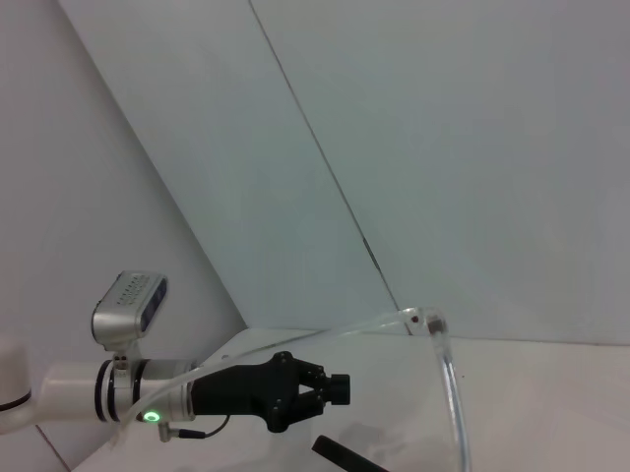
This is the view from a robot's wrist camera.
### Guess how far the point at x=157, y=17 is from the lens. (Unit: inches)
31.7 inches

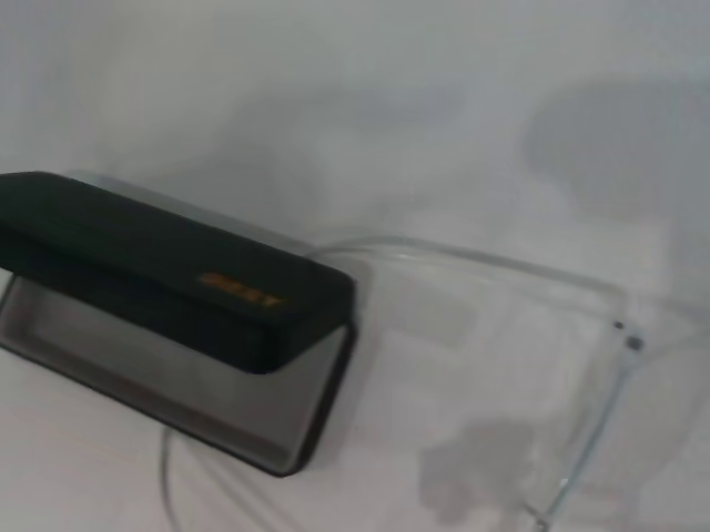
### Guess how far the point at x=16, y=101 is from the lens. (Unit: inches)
13.8 inches

